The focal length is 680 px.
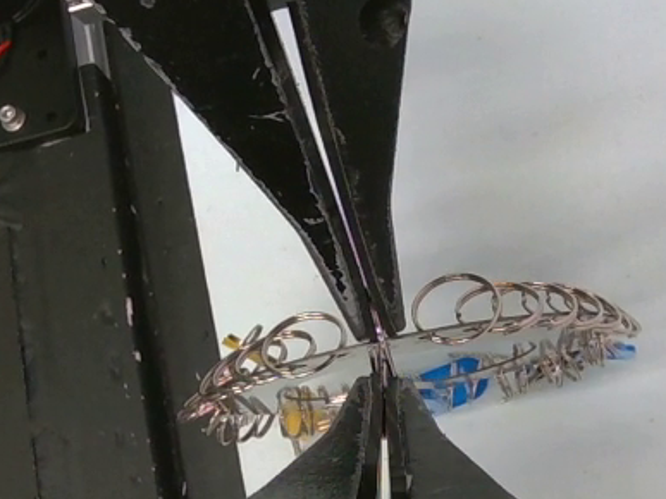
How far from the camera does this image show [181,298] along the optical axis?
0.374 m

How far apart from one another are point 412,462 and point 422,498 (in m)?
0.013

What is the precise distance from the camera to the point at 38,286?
0.376m

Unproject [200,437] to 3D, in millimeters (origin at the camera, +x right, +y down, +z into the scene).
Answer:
(-69, 98, 349)

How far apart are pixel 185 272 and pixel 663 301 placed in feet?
0.829

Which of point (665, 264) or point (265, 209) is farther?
point (265, 209)

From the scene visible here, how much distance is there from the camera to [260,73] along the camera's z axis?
0.113 metres

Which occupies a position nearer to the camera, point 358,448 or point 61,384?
point 358,448

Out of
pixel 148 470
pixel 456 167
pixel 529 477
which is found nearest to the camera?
pixel 529 477

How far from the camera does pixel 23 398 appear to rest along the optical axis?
0.359m

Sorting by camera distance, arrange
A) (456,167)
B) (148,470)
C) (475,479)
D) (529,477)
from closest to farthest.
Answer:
(475,479) → (529,477) → (148,470) → (456,167)

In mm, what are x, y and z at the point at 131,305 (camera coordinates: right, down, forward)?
(-107, 30, 367)

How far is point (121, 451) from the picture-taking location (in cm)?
34.4

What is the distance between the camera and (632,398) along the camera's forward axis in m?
0.312

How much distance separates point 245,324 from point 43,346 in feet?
0.354

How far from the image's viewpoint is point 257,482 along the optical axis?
1.099ft

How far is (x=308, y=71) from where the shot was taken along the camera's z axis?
4.69 inches

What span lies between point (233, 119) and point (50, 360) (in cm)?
28.9

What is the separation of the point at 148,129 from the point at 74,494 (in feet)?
0.672

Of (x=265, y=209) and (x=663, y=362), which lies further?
(x=265, y=209)

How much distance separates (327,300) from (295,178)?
0.749 feet

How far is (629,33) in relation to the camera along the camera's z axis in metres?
0.369

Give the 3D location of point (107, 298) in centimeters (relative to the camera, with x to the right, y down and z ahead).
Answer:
(-12.0, 2.7, 36.9)
